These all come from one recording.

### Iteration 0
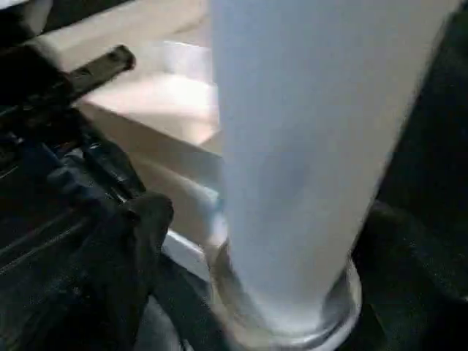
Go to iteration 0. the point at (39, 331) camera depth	0.051 m.
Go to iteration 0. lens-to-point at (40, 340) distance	0.050 m.

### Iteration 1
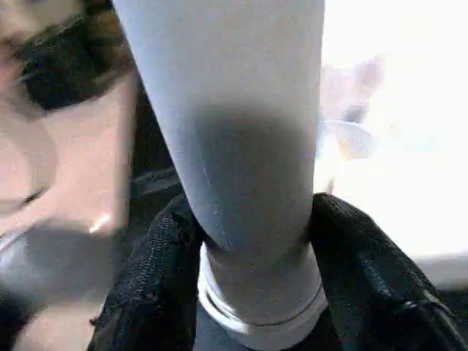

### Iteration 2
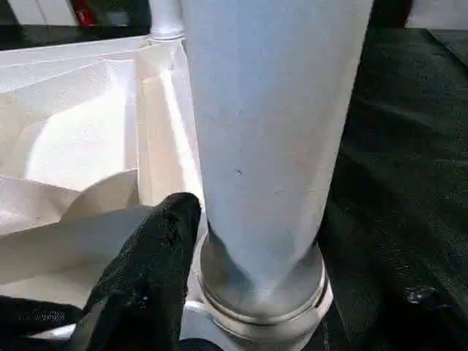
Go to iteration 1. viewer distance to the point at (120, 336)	0.058 m.
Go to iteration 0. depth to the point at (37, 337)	0.050 m.
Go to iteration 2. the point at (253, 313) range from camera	0.100 m.
